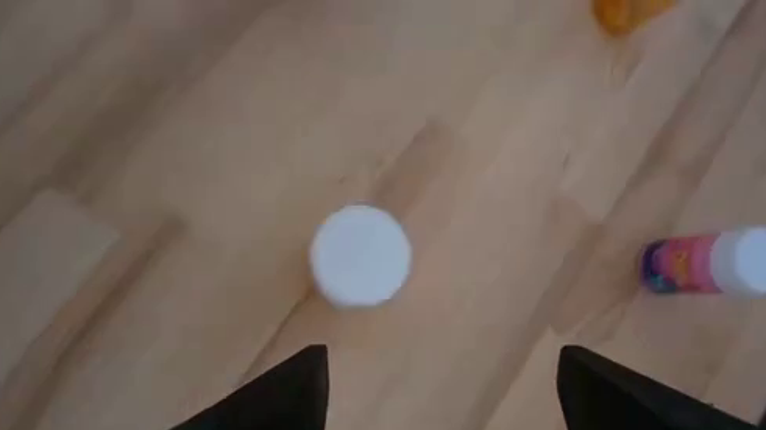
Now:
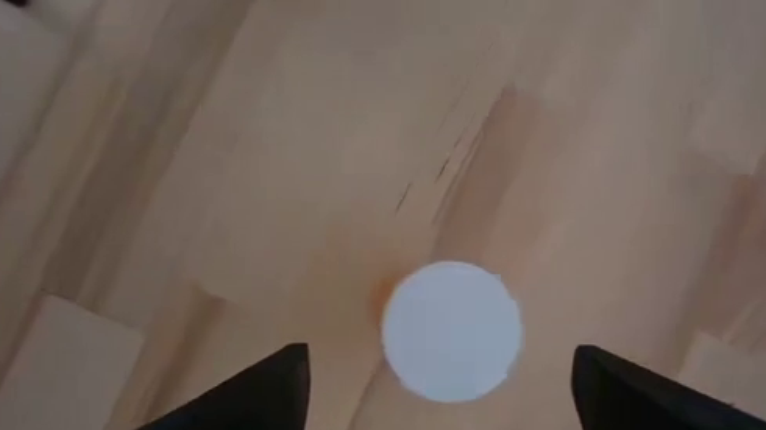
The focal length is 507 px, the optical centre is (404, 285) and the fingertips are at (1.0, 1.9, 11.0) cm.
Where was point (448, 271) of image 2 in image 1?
[368, 212]
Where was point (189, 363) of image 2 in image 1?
[150, 266]
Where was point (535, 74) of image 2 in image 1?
[458, 116]
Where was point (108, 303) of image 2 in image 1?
[95, 201]
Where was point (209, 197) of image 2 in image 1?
[196, 142]
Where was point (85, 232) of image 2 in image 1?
[91, 145]
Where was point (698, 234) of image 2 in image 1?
[556, 255]
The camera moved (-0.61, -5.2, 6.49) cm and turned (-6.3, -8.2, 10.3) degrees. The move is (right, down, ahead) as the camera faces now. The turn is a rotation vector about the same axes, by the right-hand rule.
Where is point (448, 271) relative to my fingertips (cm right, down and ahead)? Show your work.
Same point in image 1: (368, 212)
Lens distortion: small
With the camera's turn undone = (368, 212) rotated by (6.3, 8.2, -10.3) degrees = (423, 156)
Disparity in y = 156 − 271 = -115 px
Pixels from centre = 156 − 285 = -129 px
Depth = (focal length × move down − pixels from centre × move ahead) / disparity = (507 × (-5.2) − (-129) × 6.49) / (-115) = (-2636.4 − (-837.21)) / (-115) = -1799.19 / (-115) = 15.6 cm
Right of the camera = (x − centre x) × depth / focal length = (448 − 404) × 15.6 / 507 = 1.4 cm
Down from the camera = (y − centre y) × depth / focal length = (271 − 285) × 15.6 / 507 = -0.4 cm
From the fingertips = (right, down, depth) − fingertips = (1.4, -0.4, 15.6) − (1.0, 1.9, 11.0) = (0.4, -2.3, 4.6) cm
Would closing now pinch that exact spot? no
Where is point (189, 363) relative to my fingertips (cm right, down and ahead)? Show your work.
Same point in image 1: (150, 266)
Lens distortion: small
With the camera's turn undone = (150, 266) rotated by (6.3, 8.2, -10.3) degrees = (230, 250)
Disparity in y = 250 − 363 = -113 px
Pixels from centre = 250 − 285 = -35 px
Depth = (focal length × move down − pixels from centre × move ahead) / disparity = (507 × (-5.2) − (-35) × 6.49) / (-113) = (-2636.4 − (-227.15)) / (-113) = -2409.25 / (-113) = 21.3 cm
Right of the camera = (x − centre x) × depth / focal length = (189 − 404) × 21.3 / 507 = -9.0 cm
Down from the camera = (y − centre y) × depth / focal length = (363 − 285) × 21.3 / 507 = 3.3 cm
From the fingertips = (right, down, depth) − fingertips = (-9.0, 3.3, 21.3) − (1.0, 1.9, 11.0) = (-10.0, 1.4, 10.3) cm
Would closing now pinch that exact spot? no
